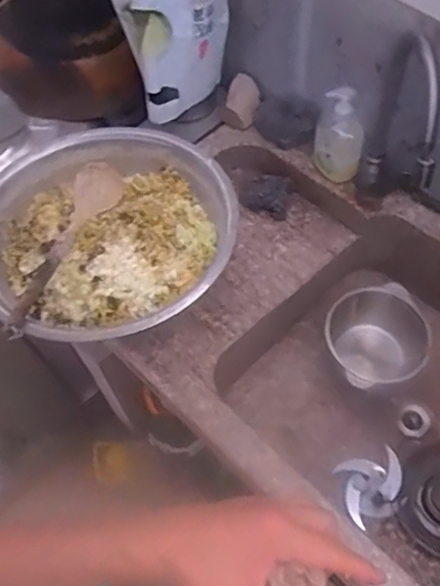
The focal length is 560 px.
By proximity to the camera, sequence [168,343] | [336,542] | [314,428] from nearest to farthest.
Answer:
[336,542] → [168,343] → [314,428]

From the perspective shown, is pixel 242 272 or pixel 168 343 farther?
pixel 242 272

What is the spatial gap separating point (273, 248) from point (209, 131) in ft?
0.957

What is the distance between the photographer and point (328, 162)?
3.271ft

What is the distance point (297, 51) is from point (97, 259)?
0.514 m

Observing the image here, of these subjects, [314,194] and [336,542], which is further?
[314,194]

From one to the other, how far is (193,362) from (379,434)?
1.173ft

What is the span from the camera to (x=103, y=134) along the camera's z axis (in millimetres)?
972

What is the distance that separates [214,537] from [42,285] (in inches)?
21.16

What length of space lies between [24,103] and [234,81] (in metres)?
0.402

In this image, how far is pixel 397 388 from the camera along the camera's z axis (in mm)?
986

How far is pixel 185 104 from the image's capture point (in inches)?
42.13

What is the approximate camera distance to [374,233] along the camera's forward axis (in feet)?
3.405

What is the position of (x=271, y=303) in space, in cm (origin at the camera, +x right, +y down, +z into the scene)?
(8.7, 1.8, 94.1)

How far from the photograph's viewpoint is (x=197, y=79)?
104.1 centimetres

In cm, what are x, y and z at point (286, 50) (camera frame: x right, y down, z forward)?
(12.2, -44.2, 100.5)

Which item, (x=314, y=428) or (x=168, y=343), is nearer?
(x=168, y=343)

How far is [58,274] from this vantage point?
0.845m

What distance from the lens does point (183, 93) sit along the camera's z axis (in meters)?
1.046

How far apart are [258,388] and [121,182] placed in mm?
431

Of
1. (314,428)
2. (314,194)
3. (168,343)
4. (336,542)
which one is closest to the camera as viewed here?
(336,542)

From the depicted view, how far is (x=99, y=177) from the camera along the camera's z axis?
933 mm

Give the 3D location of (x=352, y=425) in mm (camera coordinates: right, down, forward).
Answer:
(231, 232, 969)
